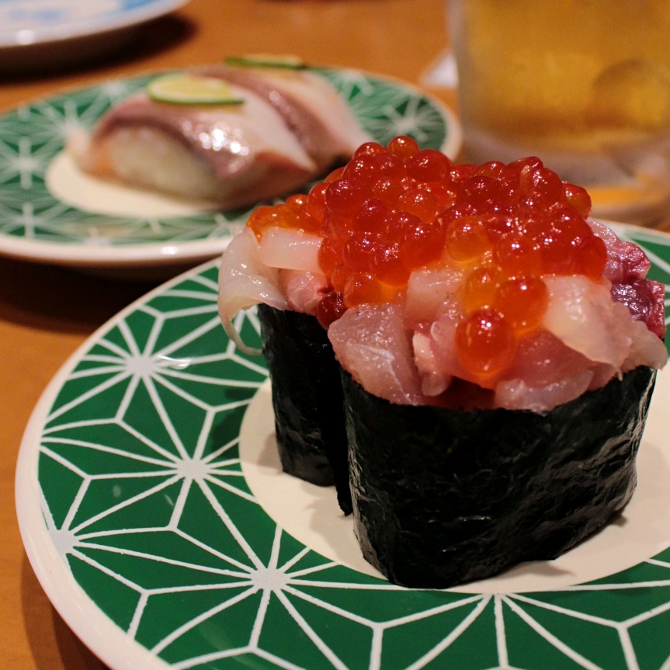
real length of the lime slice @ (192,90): 1.0 inches
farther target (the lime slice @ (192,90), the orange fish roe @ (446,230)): the lime slice
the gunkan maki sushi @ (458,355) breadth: 2.5 inches
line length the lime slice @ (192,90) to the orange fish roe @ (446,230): 6.1 inches
